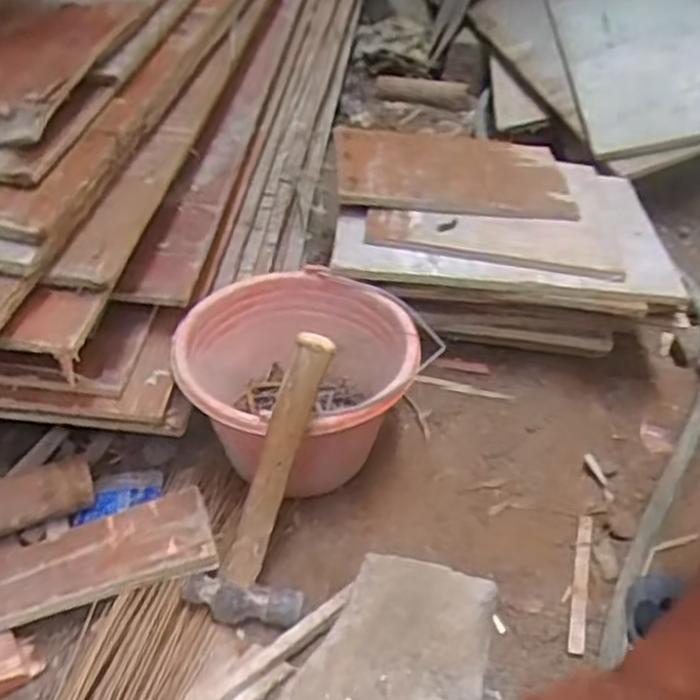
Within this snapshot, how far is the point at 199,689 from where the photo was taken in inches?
26.19

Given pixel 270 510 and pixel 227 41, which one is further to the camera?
pixel 227 41

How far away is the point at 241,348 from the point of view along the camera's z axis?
90.4 cm

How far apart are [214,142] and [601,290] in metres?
0.537

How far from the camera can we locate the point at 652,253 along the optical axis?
0.962m

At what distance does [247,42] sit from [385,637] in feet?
2.888

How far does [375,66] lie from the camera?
6.471 feet

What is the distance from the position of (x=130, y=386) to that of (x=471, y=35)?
1375 millimetres

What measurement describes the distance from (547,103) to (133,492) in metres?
1.114

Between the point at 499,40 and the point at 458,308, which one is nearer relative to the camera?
the point at 458,308

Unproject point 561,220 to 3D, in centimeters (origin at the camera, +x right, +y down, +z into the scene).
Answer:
(27.7, -17.0, 97.5)

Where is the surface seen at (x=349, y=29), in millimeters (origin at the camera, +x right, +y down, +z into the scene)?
(-1, -809, 1882)

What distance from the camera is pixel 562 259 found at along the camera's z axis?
91.3 cm

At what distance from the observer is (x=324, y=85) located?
1.542m

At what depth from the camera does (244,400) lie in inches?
35.18

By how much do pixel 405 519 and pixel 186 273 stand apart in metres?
0.362

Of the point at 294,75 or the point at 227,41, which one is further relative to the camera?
the point at 294,75

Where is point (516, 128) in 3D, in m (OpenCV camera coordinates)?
(0.338, -0.448, 1.510)

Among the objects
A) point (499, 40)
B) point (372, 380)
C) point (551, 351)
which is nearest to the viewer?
point (372, 380)

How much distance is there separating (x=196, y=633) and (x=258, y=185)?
2.100ft

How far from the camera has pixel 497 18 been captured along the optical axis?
175.6cm

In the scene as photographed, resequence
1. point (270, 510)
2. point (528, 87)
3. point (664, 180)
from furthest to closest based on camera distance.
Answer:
point (528, 87), point (664, 180), point (270, 510)

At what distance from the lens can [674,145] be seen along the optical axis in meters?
1.242
